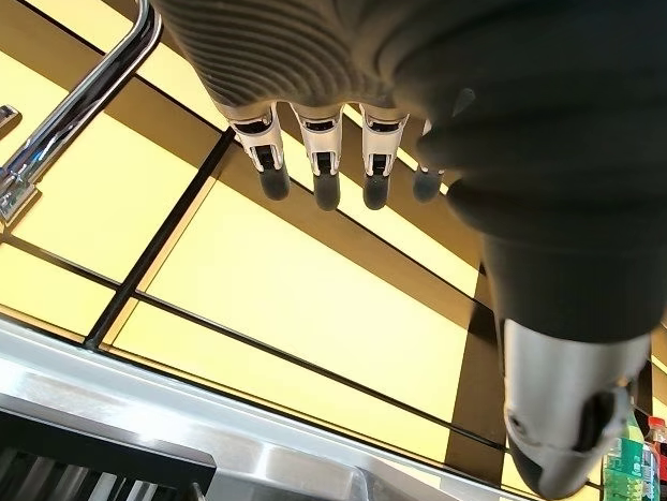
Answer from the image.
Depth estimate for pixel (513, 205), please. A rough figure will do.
Around 56 millimetres.
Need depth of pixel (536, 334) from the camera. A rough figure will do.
Around 62 millimetres.
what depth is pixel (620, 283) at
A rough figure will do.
Around 53 millimetres.
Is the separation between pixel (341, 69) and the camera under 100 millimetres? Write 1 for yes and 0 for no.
1
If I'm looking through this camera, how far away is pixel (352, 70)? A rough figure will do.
Around 71 millimetres.
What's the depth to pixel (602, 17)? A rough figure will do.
Around 42 millimetres.
